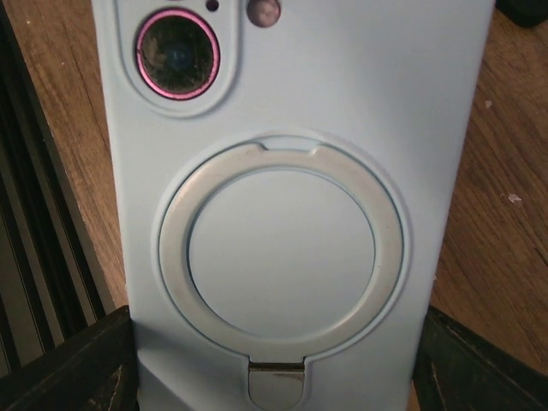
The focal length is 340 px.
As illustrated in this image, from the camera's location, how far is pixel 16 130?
0.302 meters

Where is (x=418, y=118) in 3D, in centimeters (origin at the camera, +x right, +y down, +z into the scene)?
(3.0, -1.8, 6.8)

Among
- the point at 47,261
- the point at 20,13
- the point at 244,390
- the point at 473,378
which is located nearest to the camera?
the point at 473,378

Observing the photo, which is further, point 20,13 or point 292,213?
point 20,13

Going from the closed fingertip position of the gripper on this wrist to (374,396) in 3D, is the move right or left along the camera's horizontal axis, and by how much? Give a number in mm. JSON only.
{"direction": "right", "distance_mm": 25}

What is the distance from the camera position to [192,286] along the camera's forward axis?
0.079m

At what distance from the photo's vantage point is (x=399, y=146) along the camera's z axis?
0.070 meters

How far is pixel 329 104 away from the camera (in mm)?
68

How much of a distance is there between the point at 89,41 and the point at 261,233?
331 mm

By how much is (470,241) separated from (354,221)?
21.2 cm

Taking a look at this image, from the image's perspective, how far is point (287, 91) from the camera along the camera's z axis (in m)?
0.067

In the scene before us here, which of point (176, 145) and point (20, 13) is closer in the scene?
point (176, 145)

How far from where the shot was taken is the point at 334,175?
7.1cm

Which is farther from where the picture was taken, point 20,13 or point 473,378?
point 20,13

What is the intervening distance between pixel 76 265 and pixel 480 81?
14.19 inches

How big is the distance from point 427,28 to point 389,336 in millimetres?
69

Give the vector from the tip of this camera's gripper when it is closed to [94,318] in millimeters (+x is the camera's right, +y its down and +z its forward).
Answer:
(-143, 55, 168)

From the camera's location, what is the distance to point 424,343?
8.4 centimetres

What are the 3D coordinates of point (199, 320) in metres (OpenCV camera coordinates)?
(-0.018, 0.028, 0.081)

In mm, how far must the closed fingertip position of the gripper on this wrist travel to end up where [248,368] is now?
15

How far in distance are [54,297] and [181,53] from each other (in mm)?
277

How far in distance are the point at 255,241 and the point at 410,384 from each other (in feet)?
0.189

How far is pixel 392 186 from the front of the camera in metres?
0.072

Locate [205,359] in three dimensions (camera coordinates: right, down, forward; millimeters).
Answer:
(-17, 39, 84)

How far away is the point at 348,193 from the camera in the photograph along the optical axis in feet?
0.239

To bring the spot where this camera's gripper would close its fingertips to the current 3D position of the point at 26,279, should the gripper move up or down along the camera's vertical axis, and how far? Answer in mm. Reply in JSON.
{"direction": "down", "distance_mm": 26}

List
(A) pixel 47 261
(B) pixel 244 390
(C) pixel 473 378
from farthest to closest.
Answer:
(A) pixel 47 261, (B) pixel 244 390, (C) pixel 473 378
